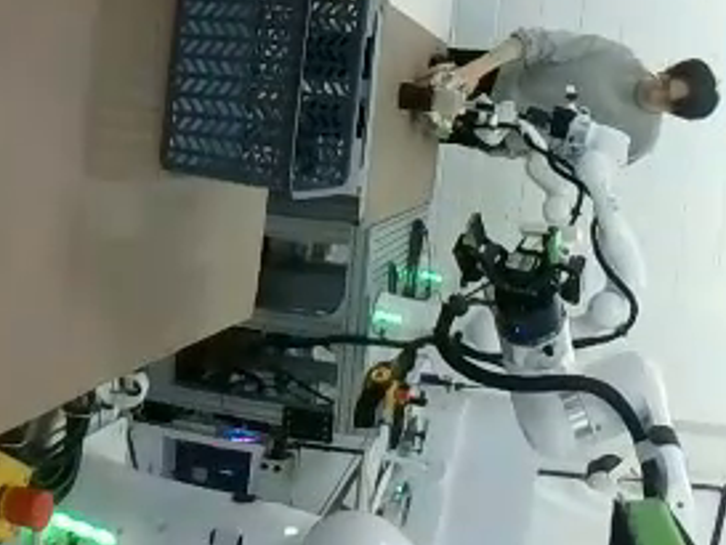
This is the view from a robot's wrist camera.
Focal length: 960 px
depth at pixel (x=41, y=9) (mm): 617
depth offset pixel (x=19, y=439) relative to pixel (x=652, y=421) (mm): -187
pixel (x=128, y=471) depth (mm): 1031
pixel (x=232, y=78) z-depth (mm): 824
